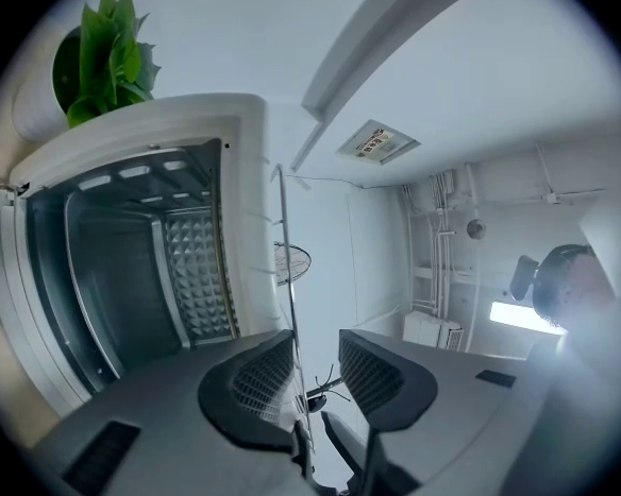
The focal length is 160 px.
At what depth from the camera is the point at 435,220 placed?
1.712m

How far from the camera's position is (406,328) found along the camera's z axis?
6.341 ft

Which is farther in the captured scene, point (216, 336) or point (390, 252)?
point (390, 252)

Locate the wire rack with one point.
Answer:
(288, 264)

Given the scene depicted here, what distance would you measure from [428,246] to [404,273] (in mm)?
516

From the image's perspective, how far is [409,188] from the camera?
6.468 feet

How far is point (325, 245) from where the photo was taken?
1.713 m

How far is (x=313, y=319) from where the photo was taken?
5.412 feet

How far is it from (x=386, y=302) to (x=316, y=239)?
1353mm

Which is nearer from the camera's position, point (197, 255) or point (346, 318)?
point (197, 255)

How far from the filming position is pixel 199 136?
0.241 ft

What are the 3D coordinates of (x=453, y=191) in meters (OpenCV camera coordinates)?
(1.654, -0.662, 1.422)

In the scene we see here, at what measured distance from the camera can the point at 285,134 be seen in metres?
0.978

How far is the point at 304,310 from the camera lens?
1.615 meters

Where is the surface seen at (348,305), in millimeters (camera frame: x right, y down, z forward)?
(446, 686, 1817)

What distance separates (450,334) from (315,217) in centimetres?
209.0

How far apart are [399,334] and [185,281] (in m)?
2.783

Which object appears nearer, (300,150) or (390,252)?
(300,150)
